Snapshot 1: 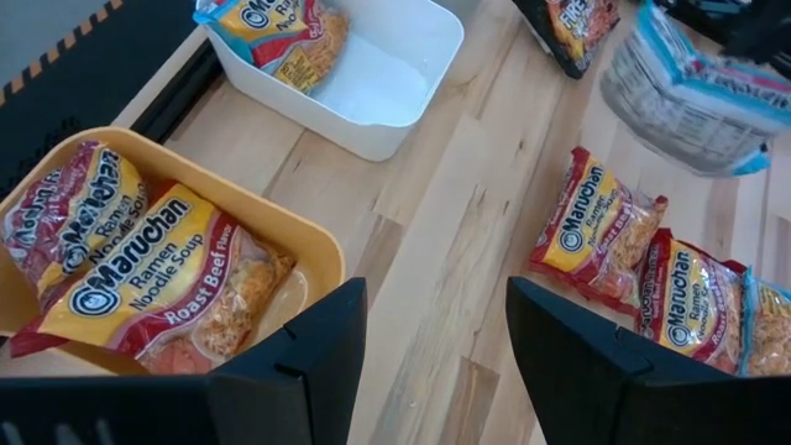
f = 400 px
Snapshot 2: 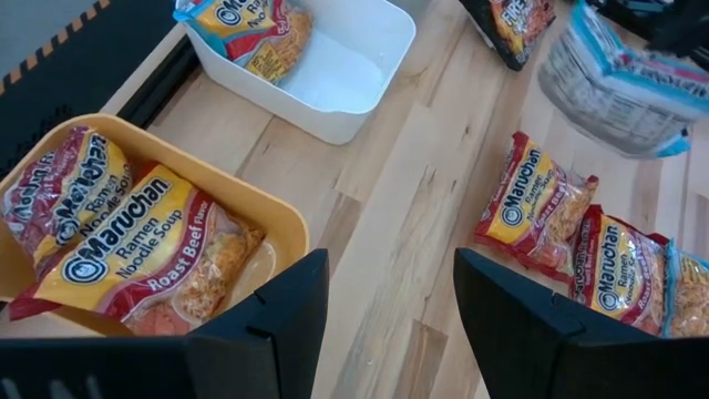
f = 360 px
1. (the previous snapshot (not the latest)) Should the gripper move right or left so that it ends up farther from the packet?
Left
